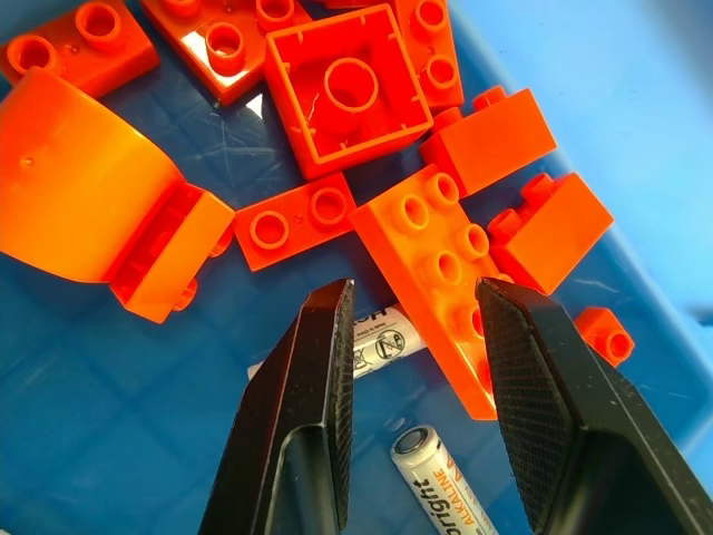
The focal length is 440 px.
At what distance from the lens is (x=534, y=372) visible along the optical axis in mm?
69

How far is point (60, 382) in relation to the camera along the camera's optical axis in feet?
0.366

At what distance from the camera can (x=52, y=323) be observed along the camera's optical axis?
0.112 meters

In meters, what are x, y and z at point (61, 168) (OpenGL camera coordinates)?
(-0.055, 0.019, -0.083)

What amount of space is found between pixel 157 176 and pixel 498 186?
0.103 metres

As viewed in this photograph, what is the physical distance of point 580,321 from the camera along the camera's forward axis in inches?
5.77

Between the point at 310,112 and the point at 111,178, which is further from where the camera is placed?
the point at 310,112

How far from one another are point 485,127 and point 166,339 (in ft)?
0.356

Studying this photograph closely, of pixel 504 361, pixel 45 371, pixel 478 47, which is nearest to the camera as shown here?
pixel 504 361

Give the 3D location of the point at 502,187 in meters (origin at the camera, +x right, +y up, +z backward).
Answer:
(0.050, 0.026, -0.145)

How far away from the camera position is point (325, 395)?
0.063m

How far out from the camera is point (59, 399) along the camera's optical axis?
11.2cm

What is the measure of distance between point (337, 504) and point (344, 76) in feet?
0.334

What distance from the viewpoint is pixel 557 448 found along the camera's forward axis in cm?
6.1

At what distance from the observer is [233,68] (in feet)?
0.384

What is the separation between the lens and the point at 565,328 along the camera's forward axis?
71 mm

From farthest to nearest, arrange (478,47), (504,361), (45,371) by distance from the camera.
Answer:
(478,47), (45,371), (504,361)

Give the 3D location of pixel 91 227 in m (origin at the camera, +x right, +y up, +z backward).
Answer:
(-0.053, 0.008, -0.089)

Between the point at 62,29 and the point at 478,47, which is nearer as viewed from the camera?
the point at 62,29

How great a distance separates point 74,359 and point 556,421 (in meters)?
0.113

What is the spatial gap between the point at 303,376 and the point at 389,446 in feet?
0.267

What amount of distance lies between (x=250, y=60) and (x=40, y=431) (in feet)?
0.364

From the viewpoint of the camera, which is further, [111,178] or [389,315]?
[389,315]
